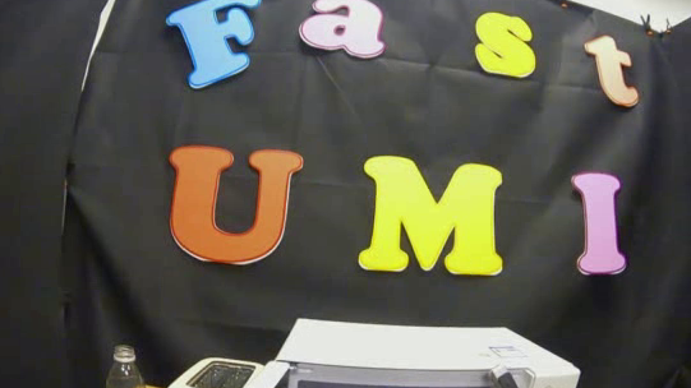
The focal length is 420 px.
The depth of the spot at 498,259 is 88 cm.
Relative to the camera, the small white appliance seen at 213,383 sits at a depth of 49 cm.
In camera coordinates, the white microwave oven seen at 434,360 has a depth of 46 cm.
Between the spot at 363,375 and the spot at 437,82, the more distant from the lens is the spot at 437,82.
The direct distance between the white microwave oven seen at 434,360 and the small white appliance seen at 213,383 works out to 30 cm.
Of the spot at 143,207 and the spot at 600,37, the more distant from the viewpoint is the spot at 600,37.
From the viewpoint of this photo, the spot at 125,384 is 42 cm away.
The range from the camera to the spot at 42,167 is 71 cm.
